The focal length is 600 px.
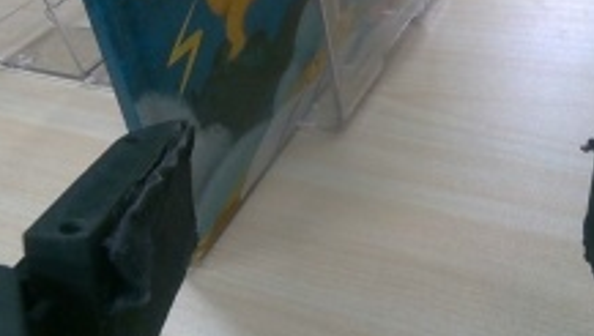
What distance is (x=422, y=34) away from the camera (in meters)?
0.303

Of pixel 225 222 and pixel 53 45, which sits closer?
pixel 225 222

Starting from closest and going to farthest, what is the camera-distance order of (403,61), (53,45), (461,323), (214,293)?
(461,323) < (214,293) < (403,61) < (53,45)

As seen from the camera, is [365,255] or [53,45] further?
[53,45]

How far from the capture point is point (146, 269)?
8.1cm

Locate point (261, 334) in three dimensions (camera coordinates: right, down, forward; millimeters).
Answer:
(-11, 53, 195)

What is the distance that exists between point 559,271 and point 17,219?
0.216m

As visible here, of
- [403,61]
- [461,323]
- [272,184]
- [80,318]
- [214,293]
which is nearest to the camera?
[80,318]

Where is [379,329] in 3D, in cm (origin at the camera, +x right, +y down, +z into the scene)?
(2.6, 5.0, 18.7)

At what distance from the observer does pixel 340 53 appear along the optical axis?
0.249 metres

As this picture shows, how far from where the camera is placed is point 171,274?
0.297 ft

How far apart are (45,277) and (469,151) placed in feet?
0.629

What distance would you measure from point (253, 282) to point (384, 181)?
0.063 meters

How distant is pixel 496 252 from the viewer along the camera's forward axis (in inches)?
7.80

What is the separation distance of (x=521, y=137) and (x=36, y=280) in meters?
0.204

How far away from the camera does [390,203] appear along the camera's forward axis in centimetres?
22.4

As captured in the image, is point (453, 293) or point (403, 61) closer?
point (453, 293)

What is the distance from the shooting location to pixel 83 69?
0.335m

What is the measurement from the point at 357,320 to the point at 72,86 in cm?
22.5

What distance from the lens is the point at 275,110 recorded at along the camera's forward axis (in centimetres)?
23.5

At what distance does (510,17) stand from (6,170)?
26.0 centimetres

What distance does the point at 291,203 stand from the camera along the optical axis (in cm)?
23.4

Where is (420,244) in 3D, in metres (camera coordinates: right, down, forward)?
(0.043, 0.026, 0.207)
